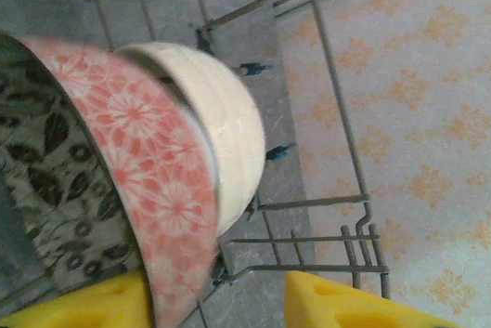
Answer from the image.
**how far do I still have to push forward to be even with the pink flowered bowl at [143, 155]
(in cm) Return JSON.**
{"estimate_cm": 0.9}

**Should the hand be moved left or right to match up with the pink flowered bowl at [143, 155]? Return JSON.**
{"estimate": "left"}

